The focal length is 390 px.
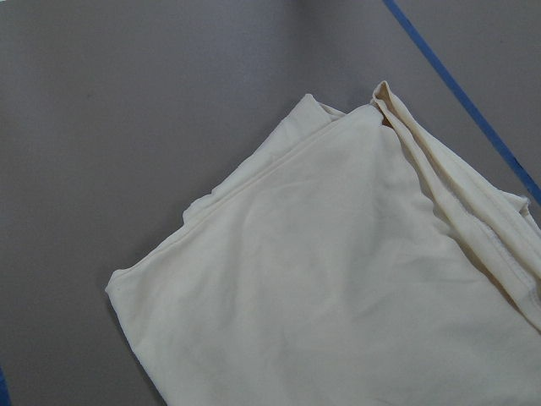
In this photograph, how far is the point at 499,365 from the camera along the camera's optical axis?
0.265 metres

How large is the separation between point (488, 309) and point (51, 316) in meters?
0.296

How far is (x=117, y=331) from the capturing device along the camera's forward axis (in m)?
0.253

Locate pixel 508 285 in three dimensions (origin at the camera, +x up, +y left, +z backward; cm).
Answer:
(-5.8, -17.1, -28.3)

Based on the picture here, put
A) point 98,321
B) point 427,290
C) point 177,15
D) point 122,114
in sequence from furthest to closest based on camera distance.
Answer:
point 177,15
point 122,114
point 427,290
point 98,321

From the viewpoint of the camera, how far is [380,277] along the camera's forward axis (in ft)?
0.917

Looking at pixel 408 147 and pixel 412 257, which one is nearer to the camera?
pixel 412 257

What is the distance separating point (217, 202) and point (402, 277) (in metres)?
0.143

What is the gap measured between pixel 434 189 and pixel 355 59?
132 mm

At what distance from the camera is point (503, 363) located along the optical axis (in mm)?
266

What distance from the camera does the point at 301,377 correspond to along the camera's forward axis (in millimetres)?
253

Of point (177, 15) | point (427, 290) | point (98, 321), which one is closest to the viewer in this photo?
point (98, 321)

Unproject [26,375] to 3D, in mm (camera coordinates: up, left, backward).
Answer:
(-104, 150, -240)

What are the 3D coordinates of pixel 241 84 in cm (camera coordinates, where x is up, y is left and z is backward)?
(9.9, 2.4, -32.3)

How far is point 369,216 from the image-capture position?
294 mm

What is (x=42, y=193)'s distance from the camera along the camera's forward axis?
279mm

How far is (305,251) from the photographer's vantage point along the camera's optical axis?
0.280 m

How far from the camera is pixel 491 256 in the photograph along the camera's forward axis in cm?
29.0

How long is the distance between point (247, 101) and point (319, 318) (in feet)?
0.578

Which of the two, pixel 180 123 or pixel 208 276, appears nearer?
pixel 208 276

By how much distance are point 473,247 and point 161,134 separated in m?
0.250

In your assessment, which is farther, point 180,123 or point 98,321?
point 180,123

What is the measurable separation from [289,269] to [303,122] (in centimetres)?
12.0
